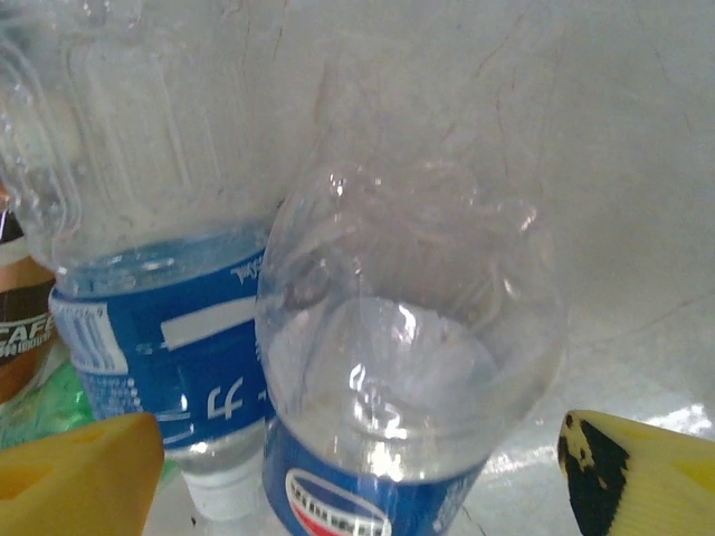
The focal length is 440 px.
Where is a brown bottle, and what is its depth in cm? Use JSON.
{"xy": [26, 281], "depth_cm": 18.0}
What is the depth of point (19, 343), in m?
0.192
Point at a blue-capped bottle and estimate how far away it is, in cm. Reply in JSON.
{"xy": [410, 326], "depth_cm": 11.4}
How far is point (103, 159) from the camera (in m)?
0.161
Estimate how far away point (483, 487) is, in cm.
14.7
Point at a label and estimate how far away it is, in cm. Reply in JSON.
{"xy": [170, 352], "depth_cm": 10.5}
